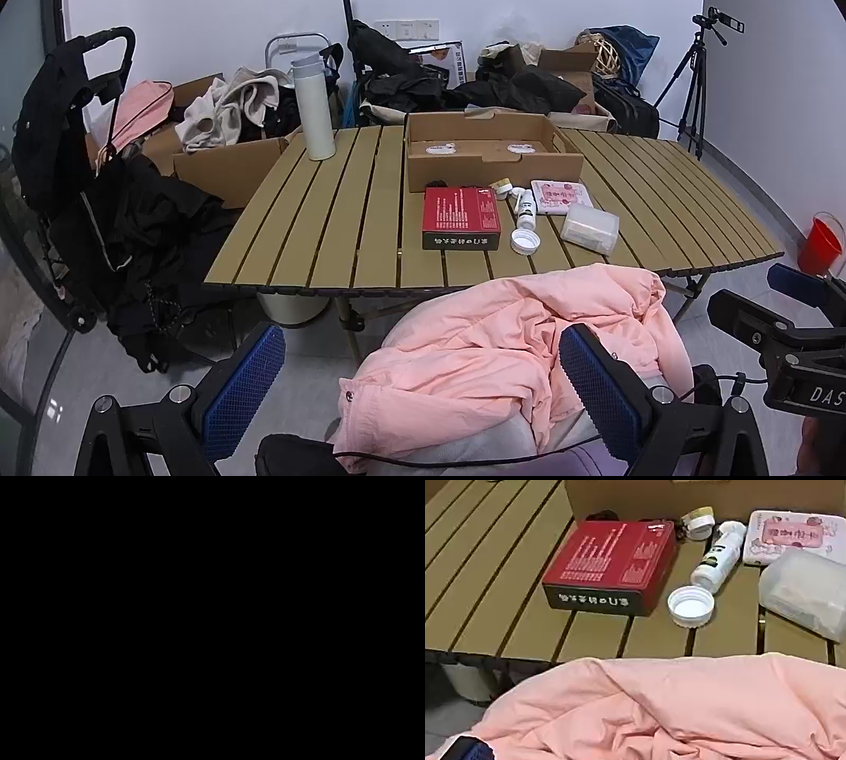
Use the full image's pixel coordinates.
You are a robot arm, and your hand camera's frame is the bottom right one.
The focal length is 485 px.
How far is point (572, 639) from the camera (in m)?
0.42
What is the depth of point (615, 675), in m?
0.32
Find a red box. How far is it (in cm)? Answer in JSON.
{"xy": [614, 567], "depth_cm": 43.9}
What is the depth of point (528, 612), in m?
0.46
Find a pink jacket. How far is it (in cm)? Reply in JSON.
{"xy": [705, 759], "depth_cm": 29.1}
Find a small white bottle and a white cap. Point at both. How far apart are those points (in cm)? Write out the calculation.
Small white bottle: pixel (722, 554), depth ≈ 45.3 cm
White cap: pixel (690, 606), depth ≈ 42.5 cm
Offset in the image plane ≈ 5.6 cm
Depth offset = 45.3 - 42.5 = 2.8 cm
Total distance = √(offset in the image plane² + depth offset²) = √(5.6² + 2.8²) = 6.3 cm
